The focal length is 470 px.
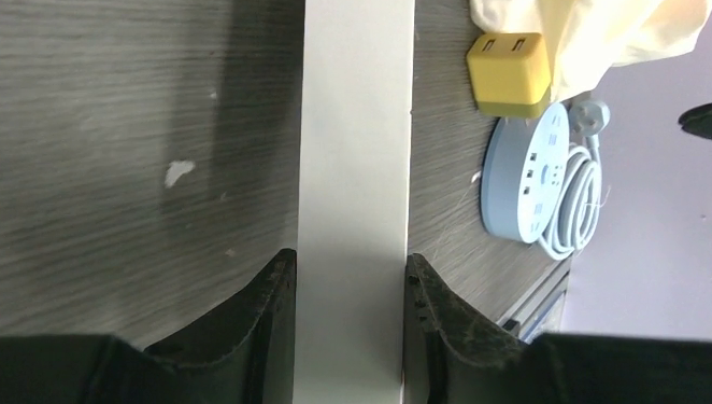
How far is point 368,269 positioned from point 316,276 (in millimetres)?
14

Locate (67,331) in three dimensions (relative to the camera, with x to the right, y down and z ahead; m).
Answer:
(-0.081, 0.036, 0.128)

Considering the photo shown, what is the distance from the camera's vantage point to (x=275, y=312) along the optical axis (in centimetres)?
10.1

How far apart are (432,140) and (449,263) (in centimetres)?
9.6

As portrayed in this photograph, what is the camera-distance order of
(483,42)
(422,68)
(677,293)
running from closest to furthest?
(422,68), (483,42), (677,293)

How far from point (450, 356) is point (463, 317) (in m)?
0.026

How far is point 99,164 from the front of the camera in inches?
4.96

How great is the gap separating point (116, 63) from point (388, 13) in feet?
0.245

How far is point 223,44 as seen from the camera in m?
0.149

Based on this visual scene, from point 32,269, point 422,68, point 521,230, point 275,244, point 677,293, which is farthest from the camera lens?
point 677,293

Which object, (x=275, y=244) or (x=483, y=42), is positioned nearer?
(x=275, y=244)

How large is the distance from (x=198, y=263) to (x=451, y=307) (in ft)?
0.315

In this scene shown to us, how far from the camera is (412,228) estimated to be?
0.884 ft

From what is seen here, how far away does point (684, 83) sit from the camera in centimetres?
49.9

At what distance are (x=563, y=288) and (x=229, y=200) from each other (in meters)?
0.568

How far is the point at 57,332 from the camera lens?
12.6 centimetres

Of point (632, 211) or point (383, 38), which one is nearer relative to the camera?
point (383, 38)

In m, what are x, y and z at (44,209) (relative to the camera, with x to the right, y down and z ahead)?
(-0.080, 0.002, 0.118)

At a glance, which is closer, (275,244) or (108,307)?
(108,307)

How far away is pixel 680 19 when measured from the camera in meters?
0.372

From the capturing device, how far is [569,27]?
32.8cm

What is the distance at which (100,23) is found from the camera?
11.9cm

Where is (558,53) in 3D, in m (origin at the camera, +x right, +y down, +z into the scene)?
(0.150, -0.110, 0.344)
